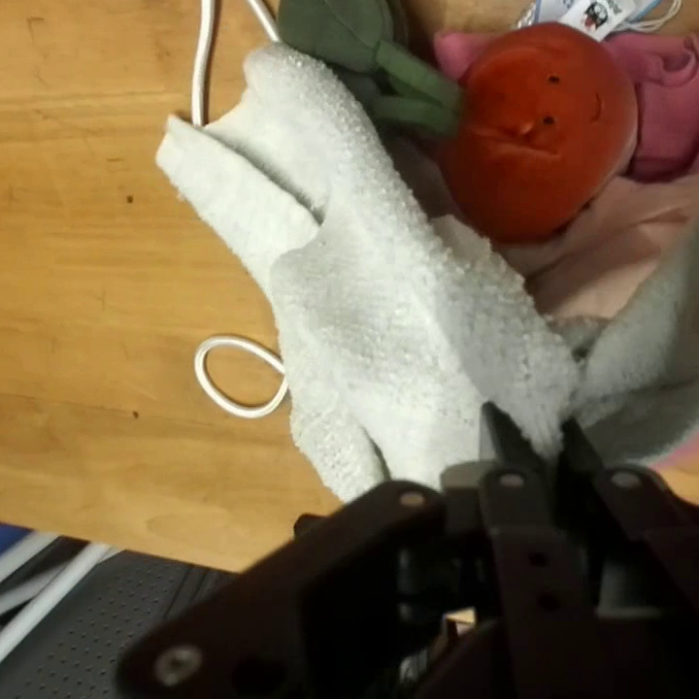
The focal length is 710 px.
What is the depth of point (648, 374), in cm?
16.9
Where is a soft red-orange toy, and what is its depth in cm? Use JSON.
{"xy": [540, 144], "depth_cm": 25.7}
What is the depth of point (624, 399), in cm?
17.0
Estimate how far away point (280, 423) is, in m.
0.484
